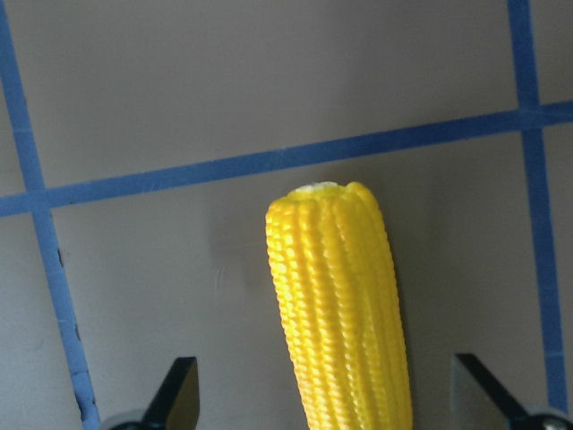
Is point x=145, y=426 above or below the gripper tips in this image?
Below.
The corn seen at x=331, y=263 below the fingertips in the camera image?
No.
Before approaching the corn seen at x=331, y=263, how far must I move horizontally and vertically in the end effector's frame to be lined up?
0.005 metres to the right / 0.038 metres up.
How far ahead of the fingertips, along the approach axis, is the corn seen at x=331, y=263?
About 0.009 metres.
